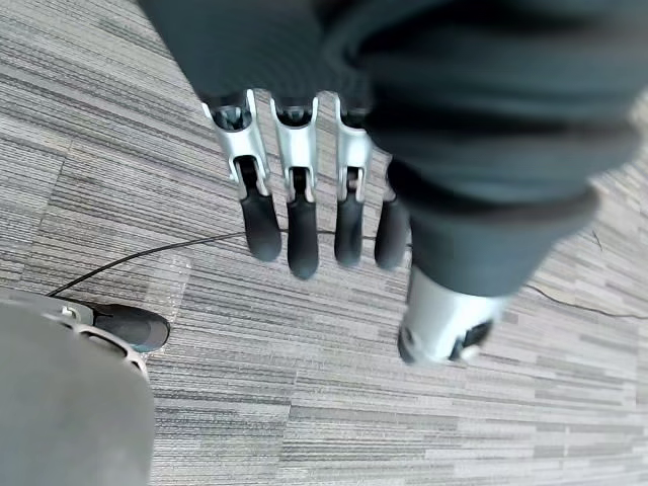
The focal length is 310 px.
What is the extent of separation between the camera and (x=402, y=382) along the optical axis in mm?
739

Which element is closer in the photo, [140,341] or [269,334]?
[140,341]

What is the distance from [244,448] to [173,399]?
16.2 centimetres

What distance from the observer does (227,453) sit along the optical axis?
563 mm

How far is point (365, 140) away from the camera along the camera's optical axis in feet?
0.42

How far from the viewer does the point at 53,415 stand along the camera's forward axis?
11.3cm

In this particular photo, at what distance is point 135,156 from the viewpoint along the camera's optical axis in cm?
53.5

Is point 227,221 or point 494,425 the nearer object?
point 227,221

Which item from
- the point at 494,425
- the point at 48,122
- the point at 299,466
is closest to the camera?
the point at 48,122

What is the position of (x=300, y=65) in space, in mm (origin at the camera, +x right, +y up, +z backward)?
(-7, 40, -66)

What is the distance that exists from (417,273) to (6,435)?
0.14 m

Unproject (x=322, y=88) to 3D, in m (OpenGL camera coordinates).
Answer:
(-0.002, 0.037, -0.071)

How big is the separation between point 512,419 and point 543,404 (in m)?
0.14

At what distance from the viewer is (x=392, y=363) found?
0.73m

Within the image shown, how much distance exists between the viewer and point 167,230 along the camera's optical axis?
54.8cm

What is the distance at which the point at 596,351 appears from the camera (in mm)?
1103

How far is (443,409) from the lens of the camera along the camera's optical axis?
0.79 meters

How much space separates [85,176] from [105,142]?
6.7 cm

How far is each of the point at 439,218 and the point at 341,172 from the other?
8.4 centimetres

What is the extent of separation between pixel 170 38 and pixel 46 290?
1.905 ft

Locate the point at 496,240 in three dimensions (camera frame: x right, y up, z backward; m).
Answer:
(0.036, 0.002, -0.068)

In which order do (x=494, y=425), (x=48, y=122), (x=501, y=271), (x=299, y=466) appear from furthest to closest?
(x=494, y=425)
(x=299, y=466)
(x=48, y=122)
(x=501, y=271)

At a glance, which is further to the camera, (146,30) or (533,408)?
(533,408)
